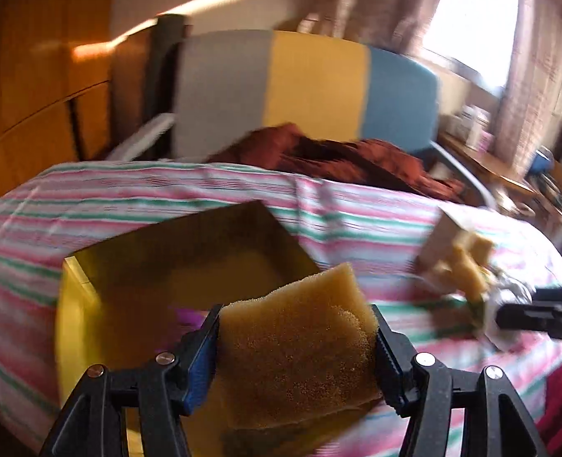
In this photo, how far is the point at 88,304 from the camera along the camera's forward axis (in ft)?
0.780

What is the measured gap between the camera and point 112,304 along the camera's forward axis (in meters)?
0.245

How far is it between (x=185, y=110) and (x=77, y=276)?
0.860 meters

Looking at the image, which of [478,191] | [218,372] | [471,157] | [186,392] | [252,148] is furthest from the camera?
[471,157]

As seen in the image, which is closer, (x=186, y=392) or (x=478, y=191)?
(x=186, y=392)

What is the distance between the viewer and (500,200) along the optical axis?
0.907 m

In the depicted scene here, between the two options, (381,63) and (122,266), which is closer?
(122,266)

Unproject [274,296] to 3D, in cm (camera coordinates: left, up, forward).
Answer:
(0.3, -2.8, 10.3)

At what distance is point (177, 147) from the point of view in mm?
972

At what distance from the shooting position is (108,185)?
1.434 ft

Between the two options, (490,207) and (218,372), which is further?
(490,207)

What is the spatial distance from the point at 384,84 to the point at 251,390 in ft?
3.609

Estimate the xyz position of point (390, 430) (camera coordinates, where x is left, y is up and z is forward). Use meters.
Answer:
(-0.098, -0.185, 0.162)

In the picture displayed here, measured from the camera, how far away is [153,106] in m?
0.926

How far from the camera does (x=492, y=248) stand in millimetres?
327

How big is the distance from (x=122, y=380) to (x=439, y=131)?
1584 millimetres

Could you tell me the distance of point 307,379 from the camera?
83mm

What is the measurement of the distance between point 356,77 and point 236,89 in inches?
18.50

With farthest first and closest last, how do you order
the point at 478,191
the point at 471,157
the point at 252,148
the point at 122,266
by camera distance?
the point at 471,157 → the point at 478,191 → the point at 252,148 → the point at 122,266

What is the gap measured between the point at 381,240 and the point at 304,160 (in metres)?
0.306

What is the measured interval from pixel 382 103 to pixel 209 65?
2.322 feet

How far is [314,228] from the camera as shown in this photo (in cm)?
38.9

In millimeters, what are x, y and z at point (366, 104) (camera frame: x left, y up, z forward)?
(-333, 502, 892)
